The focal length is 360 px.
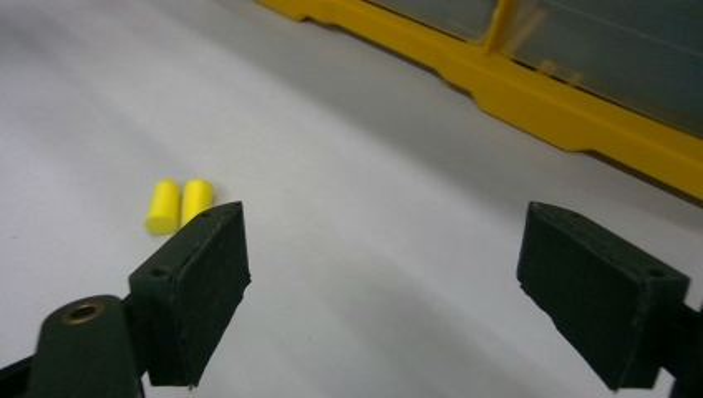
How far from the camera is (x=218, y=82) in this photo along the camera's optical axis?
0.211 metres

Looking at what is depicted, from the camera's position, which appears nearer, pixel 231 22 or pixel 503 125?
pixel 503 125

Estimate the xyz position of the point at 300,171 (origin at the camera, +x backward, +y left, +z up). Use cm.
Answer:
(-17.2, 2.4, 1.3)

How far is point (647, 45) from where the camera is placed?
0.145 metres

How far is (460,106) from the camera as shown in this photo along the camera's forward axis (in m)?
0.197

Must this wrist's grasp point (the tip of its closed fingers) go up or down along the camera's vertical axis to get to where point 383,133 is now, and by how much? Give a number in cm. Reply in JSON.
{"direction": "up", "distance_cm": 4.0}

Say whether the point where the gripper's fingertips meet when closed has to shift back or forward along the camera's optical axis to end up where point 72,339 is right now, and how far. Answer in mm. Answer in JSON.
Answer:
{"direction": "back", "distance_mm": 59}

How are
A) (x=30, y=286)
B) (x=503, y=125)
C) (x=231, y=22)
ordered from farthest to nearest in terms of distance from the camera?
(x=231, y=22) → (x=503, y=125) → (x=30, y=286)

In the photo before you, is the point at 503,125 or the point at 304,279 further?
the point at 503,125

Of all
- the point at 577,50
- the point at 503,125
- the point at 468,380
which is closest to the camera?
the point at 468,380

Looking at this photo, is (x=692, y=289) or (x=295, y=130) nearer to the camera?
(x=692, y=289)

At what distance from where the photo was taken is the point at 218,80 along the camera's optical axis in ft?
0.697

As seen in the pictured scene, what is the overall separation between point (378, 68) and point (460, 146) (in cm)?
7.5

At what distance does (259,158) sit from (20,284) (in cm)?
10.6

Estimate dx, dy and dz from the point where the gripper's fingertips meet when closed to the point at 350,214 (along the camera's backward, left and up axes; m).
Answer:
(-0.045, 0.009, 0.000)

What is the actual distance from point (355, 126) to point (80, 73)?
17.3cm

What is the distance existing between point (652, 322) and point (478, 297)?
7.5 cm

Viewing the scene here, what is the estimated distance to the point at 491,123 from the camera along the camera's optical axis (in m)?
0.189

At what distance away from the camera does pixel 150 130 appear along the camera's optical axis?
0.188 m

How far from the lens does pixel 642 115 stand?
0.159m

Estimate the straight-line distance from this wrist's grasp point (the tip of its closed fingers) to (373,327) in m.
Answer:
0.043

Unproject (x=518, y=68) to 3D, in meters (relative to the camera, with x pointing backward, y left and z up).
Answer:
(-0.176, -0.082, 0.064)

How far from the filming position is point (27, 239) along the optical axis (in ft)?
0.496

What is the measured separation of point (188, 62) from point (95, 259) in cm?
13.4

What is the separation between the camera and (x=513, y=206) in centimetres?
15.9

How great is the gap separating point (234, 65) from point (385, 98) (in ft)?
0.315

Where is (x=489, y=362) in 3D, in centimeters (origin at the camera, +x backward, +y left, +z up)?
(-12.2, -4.7, -5.6)
